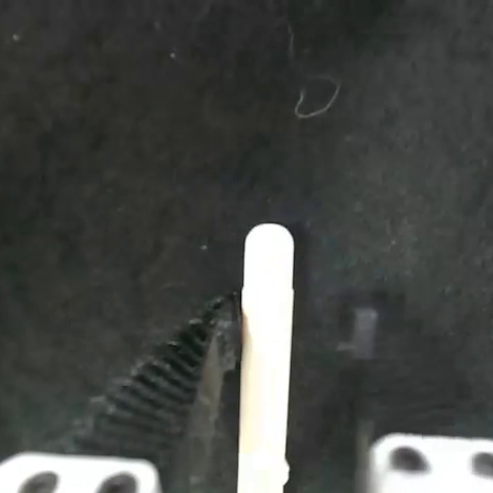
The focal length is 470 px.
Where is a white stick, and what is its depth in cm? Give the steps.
Position in the image: (265, 345)
Opposite edges: (240, 363), (289, 364)
Size in pixels = sqrt((289 - 240)^2 + (364 - 363)^2) = 49 px
Physical size ≈ 1.3 cm
Distance from the camera = focal length * physical size / size in pixels = 470 * 1.3 / 49 = 12.5 cm
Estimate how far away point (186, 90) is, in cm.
10.9
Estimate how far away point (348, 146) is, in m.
0.118
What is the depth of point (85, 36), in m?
0.104
